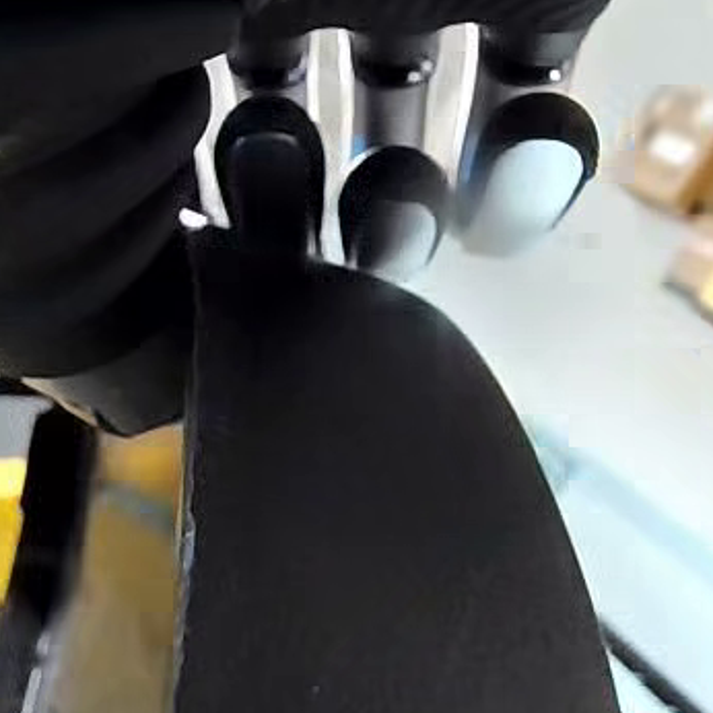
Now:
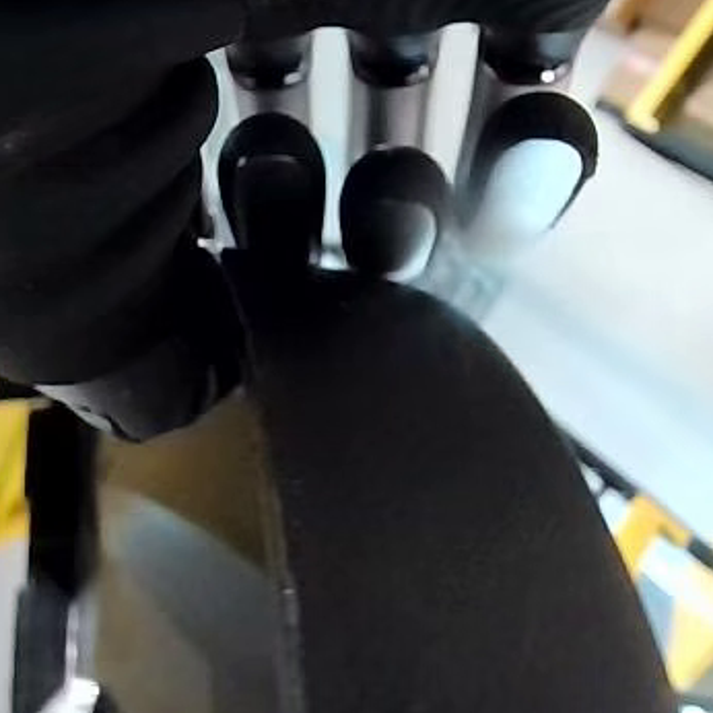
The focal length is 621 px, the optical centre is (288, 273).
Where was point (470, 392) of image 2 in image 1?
on the gripper
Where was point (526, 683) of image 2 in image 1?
on the gripper
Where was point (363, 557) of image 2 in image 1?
on the gripper
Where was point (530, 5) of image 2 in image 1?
on the gripper
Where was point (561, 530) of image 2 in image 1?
on the gripper
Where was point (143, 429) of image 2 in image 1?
on the gripper
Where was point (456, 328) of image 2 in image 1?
on the gripper
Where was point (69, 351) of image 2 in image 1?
on the gripper
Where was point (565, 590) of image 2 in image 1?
on the gripper
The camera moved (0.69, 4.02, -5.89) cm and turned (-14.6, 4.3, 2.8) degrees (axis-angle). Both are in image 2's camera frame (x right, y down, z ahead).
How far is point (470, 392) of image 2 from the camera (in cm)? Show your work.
Same point in image 1: it moves with the camera, so can't triangulate
Depth by eye ~ 7.6 cm
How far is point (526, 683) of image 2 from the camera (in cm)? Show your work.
Same point in image 1: it moves with the camera, so can't triangulate
Depth by eye ~ 5.3 cm
